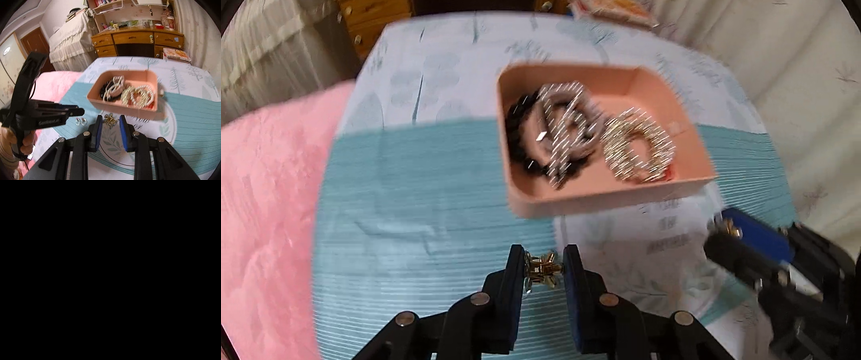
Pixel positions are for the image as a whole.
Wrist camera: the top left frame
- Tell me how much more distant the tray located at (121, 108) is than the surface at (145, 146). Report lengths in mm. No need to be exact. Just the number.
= 128
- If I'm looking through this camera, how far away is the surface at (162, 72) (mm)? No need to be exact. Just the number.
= 265
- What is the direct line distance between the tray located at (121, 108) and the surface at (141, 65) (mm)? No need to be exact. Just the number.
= 231
